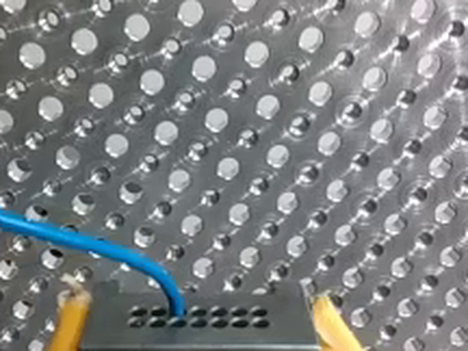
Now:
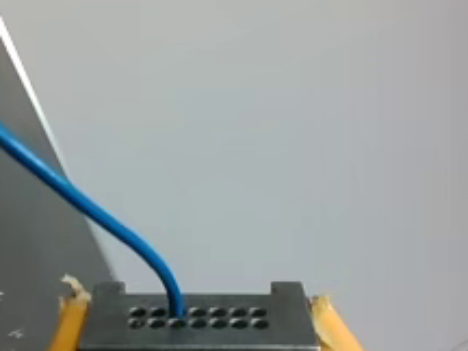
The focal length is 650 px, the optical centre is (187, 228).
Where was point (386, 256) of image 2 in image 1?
out of view
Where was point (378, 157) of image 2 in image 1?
out of view
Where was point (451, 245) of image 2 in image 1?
out of view
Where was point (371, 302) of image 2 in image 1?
out of view
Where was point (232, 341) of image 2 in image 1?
moved
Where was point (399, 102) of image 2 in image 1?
out of view
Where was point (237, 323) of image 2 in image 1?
on the gripper
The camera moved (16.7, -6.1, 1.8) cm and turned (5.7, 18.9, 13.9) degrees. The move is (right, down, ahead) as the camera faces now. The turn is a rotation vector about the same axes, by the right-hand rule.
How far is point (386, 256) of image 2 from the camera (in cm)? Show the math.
In image 1: out of view, so can't triangulate
Depth by eye ≈ 125.2 cm
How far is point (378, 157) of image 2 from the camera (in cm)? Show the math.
In image 1: out of view, so can't triangulate
Depth by eye ≈ 117.6 cm
